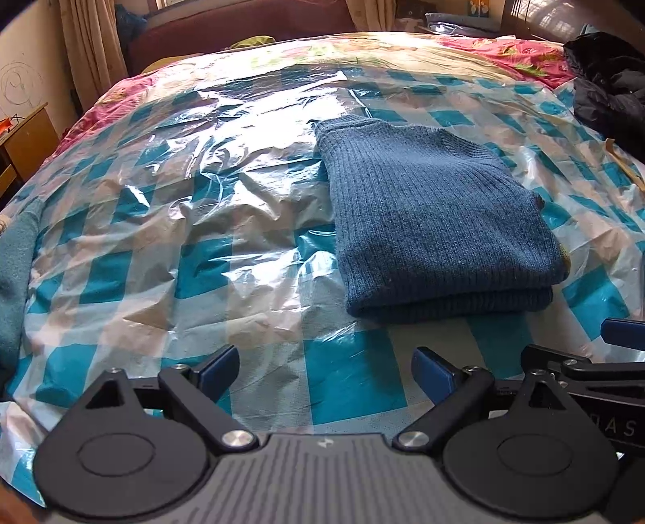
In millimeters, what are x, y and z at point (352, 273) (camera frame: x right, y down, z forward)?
(17, -3, 183)

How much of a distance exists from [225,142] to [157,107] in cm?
28.7

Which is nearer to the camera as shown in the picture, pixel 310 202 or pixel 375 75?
pixel 310 202

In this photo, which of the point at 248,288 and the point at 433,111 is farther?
the point at 433,111

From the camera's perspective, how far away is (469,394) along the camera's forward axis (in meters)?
0.078

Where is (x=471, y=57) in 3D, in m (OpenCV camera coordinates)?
(0.467, -0.705, 0.674)

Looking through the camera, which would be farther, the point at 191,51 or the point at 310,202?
the point at 191,51

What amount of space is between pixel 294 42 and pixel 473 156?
1.029 metres

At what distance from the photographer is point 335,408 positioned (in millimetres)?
163

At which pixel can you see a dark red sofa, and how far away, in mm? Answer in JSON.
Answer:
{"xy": [242, 32], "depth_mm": 1469}

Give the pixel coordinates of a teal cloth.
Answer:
(15, 265)

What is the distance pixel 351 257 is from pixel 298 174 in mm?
159

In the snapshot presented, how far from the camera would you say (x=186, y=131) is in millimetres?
398

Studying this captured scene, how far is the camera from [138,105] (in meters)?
0.586

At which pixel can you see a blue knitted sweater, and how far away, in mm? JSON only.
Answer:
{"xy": [435, 218], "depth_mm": 188}

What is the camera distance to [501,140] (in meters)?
0.332

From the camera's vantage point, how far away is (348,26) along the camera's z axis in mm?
1504

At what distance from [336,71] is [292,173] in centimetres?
36.6

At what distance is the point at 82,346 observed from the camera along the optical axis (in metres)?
0.175

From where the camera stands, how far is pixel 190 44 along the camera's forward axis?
146.7 cm
